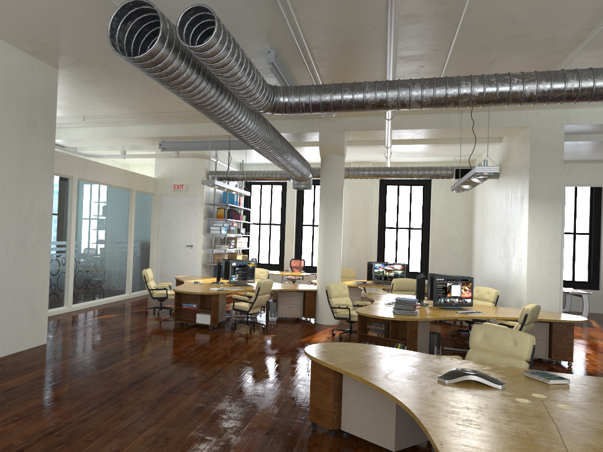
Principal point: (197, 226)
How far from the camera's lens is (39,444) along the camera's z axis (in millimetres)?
4494

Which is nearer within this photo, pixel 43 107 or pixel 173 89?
pixel 173 89

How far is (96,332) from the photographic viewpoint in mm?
9500

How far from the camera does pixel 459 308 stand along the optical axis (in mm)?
8938

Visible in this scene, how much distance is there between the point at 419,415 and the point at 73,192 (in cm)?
956

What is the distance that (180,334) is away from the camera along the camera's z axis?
9.58m

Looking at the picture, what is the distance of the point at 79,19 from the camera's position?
642cm

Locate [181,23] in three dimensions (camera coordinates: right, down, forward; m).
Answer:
(-0.13, -1.69, 4.36)

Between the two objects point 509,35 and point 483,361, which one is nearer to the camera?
point 483,361

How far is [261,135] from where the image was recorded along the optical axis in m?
8.12

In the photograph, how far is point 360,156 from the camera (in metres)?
16.2

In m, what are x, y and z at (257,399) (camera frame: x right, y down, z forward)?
(0.69, 1.98, 5.95)

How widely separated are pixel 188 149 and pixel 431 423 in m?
10.1

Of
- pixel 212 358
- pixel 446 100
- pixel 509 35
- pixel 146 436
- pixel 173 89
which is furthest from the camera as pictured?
pixel 212 358

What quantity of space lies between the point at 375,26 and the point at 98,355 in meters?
5.83

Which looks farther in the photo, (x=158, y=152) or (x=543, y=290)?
(x=158, y=152)

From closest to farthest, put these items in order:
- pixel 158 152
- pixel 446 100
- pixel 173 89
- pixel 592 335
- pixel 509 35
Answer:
pixel 173 89
pixel 446 100
pixel 509 35
pixel 592 335
pixel 158 152

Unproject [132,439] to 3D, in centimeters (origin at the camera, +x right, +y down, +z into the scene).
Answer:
(-58, 191, 467)

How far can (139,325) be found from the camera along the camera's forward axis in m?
10.4

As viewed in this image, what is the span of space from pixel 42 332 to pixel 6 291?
1130mm

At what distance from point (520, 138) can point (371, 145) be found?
3.51 metres

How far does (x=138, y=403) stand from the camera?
565cm

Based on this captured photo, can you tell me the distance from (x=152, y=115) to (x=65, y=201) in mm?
2705
